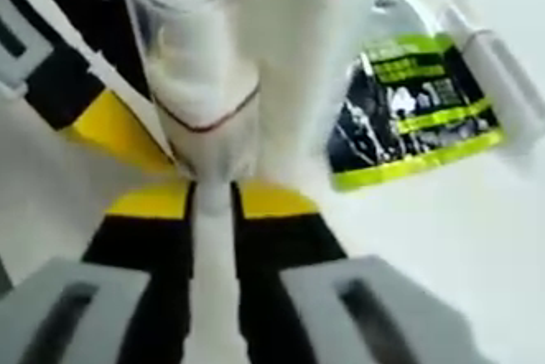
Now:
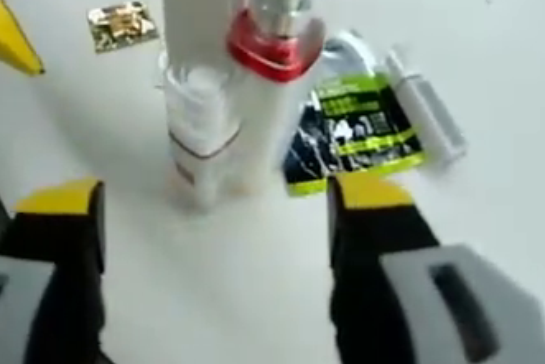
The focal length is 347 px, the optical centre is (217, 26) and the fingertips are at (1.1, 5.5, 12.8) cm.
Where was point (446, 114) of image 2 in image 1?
[526, 78]
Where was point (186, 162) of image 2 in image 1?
[177, 139]
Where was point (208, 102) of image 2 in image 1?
[194, 21]
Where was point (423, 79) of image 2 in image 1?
[495, 37]
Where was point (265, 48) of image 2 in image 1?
out of view
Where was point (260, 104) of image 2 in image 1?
[290, 31]
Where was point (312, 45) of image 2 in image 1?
out of view
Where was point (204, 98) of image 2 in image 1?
[187, 12]
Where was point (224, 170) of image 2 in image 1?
[239, 154]
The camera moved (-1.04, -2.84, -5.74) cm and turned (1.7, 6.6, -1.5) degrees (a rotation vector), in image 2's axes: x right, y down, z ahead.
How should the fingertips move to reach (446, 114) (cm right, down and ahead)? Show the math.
In image 1: (526, 78)
Lens distortion: too large to triangulate
Estimated depth ≈ 22.6 cm
Right of the camera ≈ 18.3 cm
Down from the camera ≈ 7.0 cm
From the fingertips = (right, down, depth) − fingertips = (18.3, 7.0, 22.6) − (1.1, 5.5, 12.8) = (17.2, 1.5, 9.8) cm
Between the fingers? no
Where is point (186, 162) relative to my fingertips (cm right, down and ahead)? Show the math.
In image 1: (177, 139)
Lens distortion: small
With the camera's turn undone = (177, 139) rotated by (-1.7, -6.6, 1.5) degrees = (132, 151)
Shift in x = 132 − 186 = -54 px
Pixels from centre = 132 − 217 = -85 px
Depth = (focal length × move right − pixels from centre × move ahead) / shift = (347 × (-1.04) − (-85) × (-5.74)) / (-54) = (-360.88 − 487.9) / (-54) = -848.78 / (-54) = 15.7 cm
Right of the camera ≈ -1.5 cm
Down from the camera ≈ 6.5 cm
From the fingertips = (right, down, depth) − fingertips = (-1.5, 6.5, 15.7) − (1.1, 5.5, 12.8) = (-2.6, 1.0, 2.9) cm
Between the fingers? no
